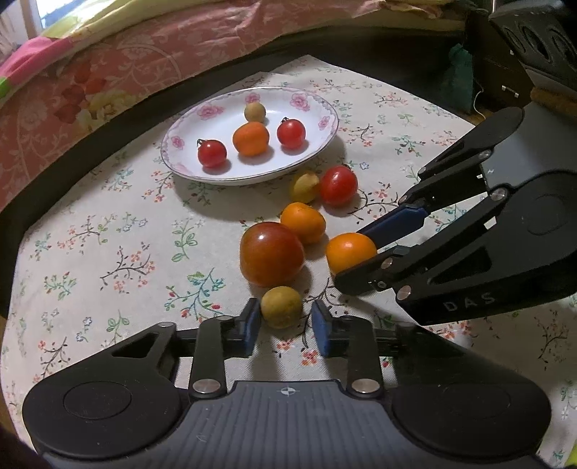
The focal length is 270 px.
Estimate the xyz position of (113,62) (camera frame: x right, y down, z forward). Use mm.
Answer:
(-215, -226, 225)

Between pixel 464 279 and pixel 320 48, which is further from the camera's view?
pixel 320 48

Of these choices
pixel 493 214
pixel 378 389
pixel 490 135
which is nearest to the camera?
pixel 378 389

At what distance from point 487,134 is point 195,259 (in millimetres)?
215

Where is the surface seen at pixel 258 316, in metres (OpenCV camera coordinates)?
(-0.015, 0.038, 0.139)

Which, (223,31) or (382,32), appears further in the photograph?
(382,32)

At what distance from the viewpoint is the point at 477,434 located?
0.034m

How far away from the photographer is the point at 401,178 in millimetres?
230

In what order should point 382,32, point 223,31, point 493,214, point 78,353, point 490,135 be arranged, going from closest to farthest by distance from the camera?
point 493,214, point 490,135, point 78,353, point 223,31, point 382,32

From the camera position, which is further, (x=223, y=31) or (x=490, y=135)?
(x=223, y=31)

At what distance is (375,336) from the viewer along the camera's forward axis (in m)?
0.093

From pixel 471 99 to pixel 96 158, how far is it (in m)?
1.216

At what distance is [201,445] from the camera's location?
39mm

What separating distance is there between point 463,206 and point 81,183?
43.4 cm

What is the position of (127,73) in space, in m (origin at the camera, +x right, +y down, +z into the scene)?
(-0.200, -0.214, 0.243)

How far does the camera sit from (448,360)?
63 millimetres

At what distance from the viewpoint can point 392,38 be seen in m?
0.506

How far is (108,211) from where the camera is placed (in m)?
0.234

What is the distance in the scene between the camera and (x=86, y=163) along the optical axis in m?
0.268

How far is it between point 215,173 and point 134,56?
213 mm

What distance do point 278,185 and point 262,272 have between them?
0.341ft

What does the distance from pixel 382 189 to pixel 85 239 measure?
0.287 meters

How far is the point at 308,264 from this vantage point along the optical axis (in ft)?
0.614
